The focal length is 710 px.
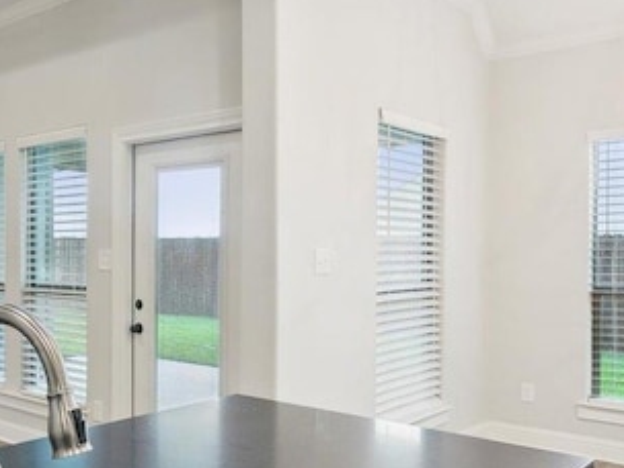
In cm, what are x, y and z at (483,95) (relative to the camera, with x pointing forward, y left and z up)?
(554, -120, 100)

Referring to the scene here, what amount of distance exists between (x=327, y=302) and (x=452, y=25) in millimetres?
2344

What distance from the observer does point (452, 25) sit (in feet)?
16.6

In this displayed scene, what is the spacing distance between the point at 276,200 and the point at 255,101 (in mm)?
504

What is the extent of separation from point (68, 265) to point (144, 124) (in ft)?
3.93

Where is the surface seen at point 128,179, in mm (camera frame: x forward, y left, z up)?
(4260, 1131, 337)

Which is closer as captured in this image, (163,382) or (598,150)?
(163,382)

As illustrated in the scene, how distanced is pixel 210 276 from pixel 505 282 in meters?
2.47

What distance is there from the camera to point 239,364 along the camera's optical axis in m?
3.66

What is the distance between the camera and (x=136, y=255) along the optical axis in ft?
13.9

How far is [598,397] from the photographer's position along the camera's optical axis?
5191 mm

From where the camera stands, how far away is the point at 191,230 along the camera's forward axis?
403 centimetres

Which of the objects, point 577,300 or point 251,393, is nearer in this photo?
point 251,393

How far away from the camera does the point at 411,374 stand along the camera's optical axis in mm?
4587

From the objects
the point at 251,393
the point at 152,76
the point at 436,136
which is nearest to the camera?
the point at 251,393

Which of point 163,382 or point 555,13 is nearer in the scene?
point 163,382

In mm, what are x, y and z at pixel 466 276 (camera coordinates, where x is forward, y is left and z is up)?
(5237, -1042, -300)

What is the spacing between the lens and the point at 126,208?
425cm

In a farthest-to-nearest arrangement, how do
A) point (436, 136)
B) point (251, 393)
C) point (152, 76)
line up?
point (436, 136) → point (152, 76) → point (251, 393)

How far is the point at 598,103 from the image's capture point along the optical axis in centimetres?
522

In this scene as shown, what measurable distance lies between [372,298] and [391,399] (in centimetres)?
64

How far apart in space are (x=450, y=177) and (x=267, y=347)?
2.14m

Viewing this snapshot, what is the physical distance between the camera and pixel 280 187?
3.41m
